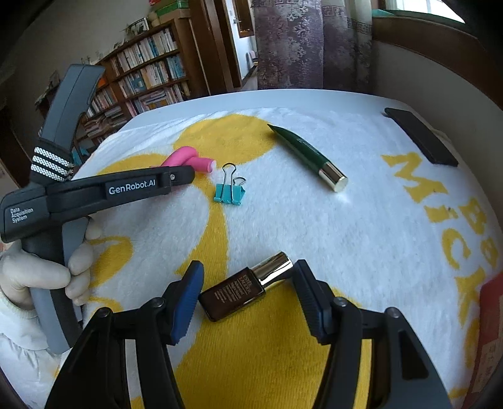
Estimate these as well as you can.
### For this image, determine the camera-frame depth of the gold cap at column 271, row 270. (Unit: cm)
It's roughly 11.2 centimetres from the lens.

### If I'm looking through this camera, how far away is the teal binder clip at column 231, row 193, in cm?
The depth is 16.7 centimetres.

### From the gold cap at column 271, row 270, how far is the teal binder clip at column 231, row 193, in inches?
Close to 3.2 inches.

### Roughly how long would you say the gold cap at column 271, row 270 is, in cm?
Estimated 2.2 centimetres.

